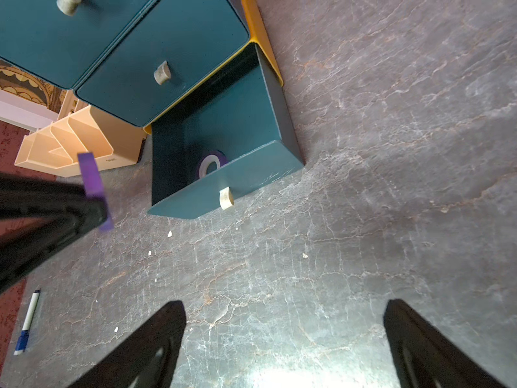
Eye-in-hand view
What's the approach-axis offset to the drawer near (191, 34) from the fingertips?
~0.188 m
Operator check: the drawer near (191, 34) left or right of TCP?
Left
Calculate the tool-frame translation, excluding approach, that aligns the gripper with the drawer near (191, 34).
Left 0.089 m, up 0.120 m
